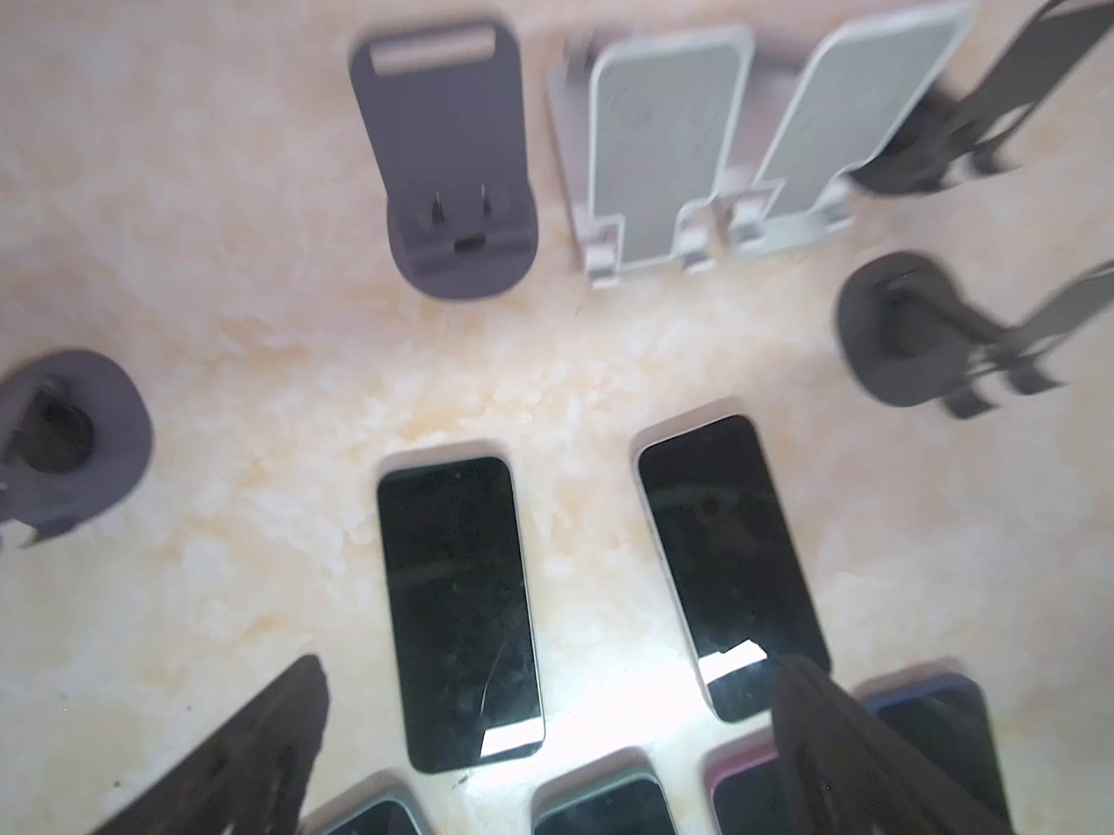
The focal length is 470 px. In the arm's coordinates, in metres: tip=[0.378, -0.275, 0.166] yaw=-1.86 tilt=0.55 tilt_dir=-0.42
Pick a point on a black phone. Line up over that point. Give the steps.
Black phone: pixel (623, 807)
Going straight down, the gripper lands at: (527, 540)
Error right in the image ≈ 0.050 m
Error up in the image ≈ -0.125 m
Image right, in the arm's axes = (cos(yaw), sin(yaw)) = (cos(-1.86), sin(-1.86)) = (-0.285, -0.958)
Image up, in the arm's axes = (-sin(yaw), cos(yaw)) = (0.958, -0.285)
Move = error right × image right + error up × image up = 0.050 × (-0.285, -0.958) + (-0.125) × (0.958, -0.285) = (-0.134, -0.012) m
Target = tip + move = (0.378, -0.275) + (-0.134, -0.012) = (0.244, -0.287) m
Distance to move = √((-0.134)² + (-0.012)²) = 0.135 m
Already lined up (within 0.02 m)? 0.135 ≥ 0.02, so no
